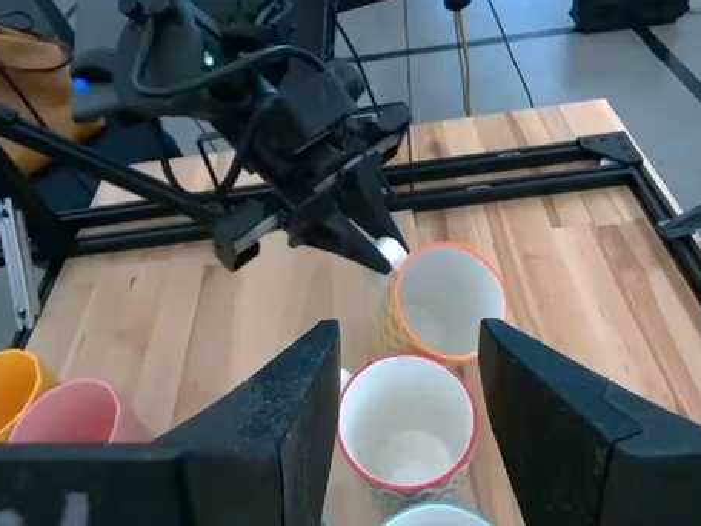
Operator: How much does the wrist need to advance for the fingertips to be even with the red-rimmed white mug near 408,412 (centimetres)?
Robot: approx. 19.6 centimetres
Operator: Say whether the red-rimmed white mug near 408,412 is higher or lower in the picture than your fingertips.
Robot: lower
